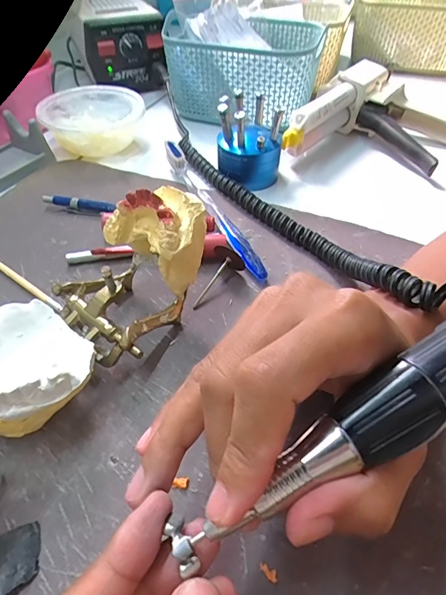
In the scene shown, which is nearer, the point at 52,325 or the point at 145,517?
the point at 145,517

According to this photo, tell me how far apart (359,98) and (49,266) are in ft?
1.127

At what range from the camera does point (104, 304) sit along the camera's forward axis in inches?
8.86

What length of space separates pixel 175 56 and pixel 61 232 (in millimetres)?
233

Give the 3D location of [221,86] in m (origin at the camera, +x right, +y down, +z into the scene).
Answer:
(-0.002, -0.222, 0.417)

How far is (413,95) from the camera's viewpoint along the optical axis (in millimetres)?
610

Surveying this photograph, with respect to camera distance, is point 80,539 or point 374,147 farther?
point 374,147

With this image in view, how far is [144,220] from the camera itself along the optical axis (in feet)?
0.760

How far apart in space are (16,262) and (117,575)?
24.2cm

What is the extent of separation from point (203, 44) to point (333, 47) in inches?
6.76

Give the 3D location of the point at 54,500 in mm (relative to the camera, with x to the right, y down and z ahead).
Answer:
(-78, 94, 185)

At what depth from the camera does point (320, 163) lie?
0.477 meters

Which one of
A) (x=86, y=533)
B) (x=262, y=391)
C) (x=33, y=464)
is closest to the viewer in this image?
(x=262, y=391)

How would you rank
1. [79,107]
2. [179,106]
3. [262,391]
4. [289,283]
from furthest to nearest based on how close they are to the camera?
[179,106], [79,107], [289,283], [262,391]

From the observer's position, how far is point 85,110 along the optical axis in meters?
0.392

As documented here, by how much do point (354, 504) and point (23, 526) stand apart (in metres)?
0.145

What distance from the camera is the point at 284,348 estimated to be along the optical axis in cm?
12.2

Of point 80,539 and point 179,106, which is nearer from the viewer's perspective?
point 80,539

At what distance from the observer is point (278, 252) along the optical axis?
0.305 meters

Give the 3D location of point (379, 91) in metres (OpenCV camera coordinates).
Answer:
(0.167, -0.219, 0.421)

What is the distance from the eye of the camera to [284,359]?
0.118 metres

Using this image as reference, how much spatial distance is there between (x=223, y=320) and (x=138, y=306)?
0.059 meters

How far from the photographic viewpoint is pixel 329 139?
438mm
